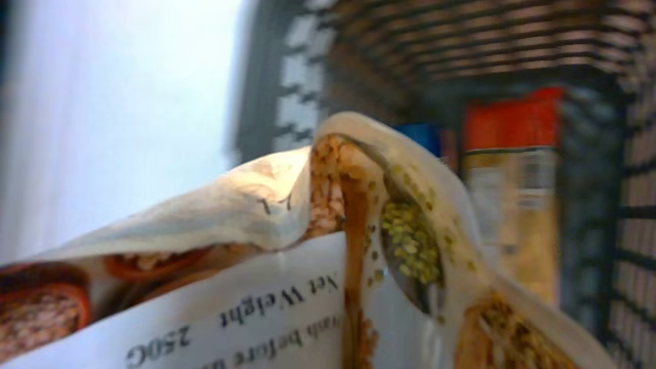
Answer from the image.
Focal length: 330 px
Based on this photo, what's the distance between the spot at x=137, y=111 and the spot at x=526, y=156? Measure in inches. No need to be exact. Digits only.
16

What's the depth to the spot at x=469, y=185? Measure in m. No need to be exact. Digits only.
0.37

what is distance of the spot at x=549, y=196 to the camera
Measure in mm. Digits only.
335

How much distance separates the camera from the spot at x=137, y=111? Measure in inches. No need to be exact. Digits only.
14

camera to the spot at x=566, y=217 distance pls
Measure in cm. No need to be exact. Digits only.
33

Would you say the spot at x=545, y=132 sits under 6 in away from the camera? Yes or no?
No.

